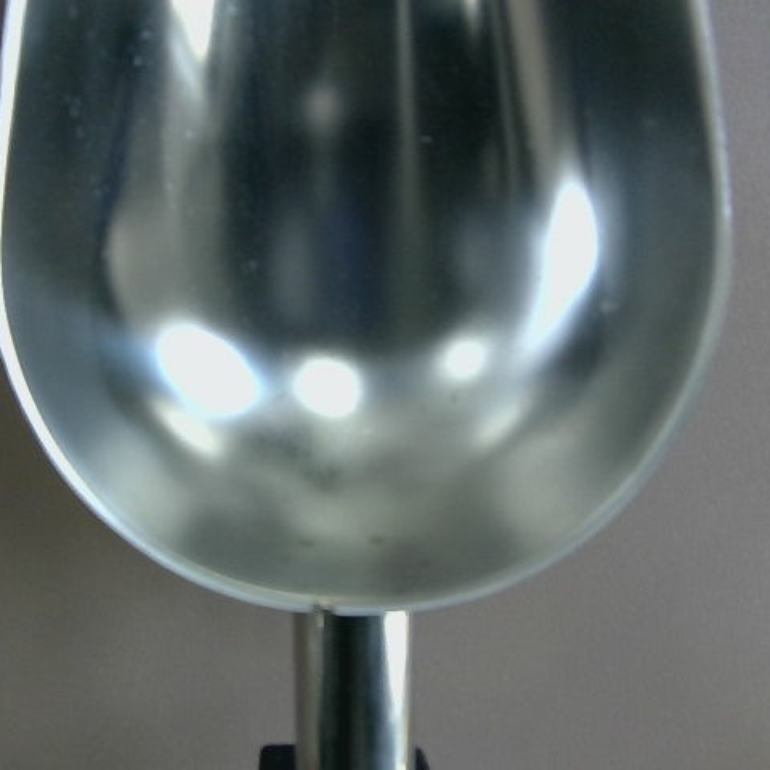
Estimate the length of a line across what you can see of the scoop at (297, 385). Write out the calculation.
True span ≈ 10.7 cm
Endpoints: (13, 385), (697, 385)
Span in the image = 697 − 13 = 684 px
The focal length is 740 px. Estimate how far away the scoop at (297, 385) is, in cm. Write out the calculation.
Distance = focal length × true span / span in the image = 740 × 10.7 / 684 = 11.6 cm
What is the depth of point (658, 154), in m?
0.121
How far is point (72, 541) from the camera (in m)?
0.162
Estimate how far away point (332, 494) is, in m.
0.114
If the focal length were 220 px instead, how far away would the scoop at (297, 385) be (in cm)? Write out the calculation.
Distance = focal length × true span / span in the image = 220 × 10.7 / 684 = 3.4 cm
